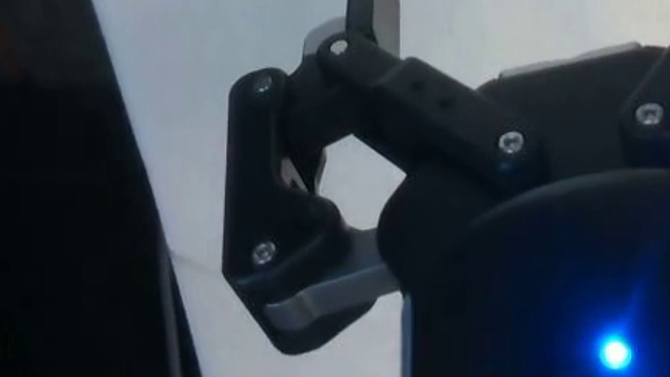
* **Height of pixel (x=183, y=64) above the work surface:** 0.0 cm
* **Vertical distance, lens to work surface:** 38.9 cm
